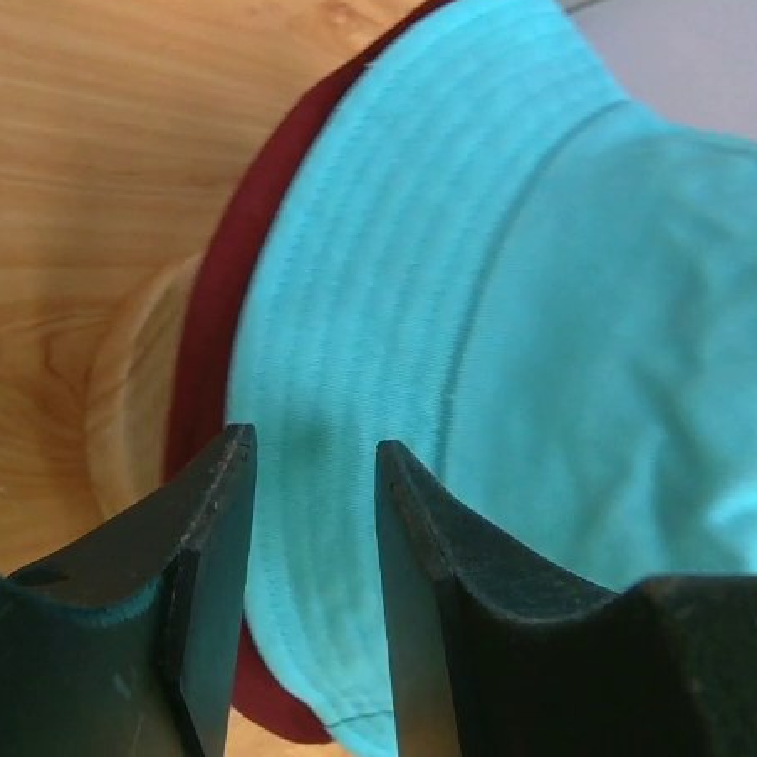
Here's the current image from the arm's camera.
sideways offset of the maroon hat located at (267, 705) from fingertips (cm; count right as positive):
-1.2
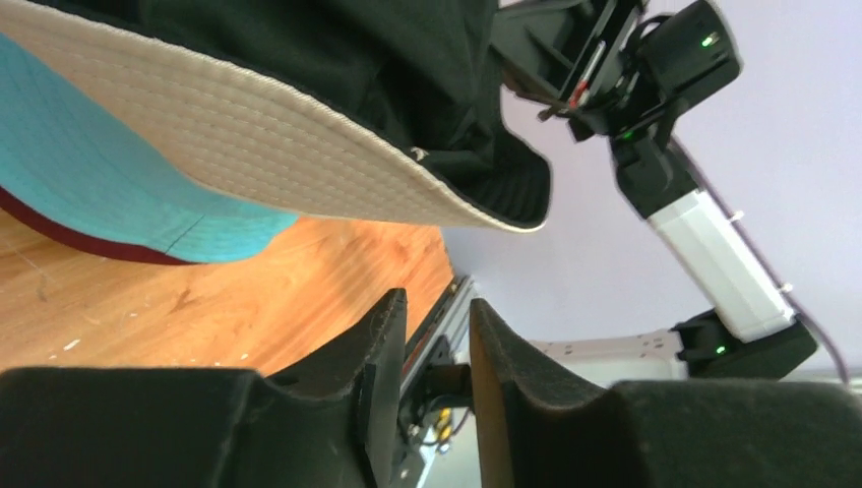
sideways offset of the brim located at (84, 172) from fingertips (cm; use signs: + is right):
-14.9
